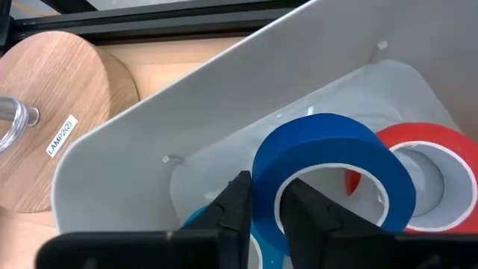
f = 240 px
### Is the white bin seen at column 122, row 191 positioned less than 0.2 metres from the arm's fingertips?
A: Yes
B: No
A: Yes

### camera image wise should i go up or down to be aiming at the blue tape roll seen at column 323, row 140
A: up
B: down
A: up

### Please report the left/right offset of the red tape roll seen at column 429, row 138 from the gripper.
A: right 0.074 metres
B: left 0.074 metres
A: right 0.074 metres

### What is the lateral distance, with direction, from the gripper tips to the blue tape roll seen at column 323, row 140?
Right 0.018 metres.

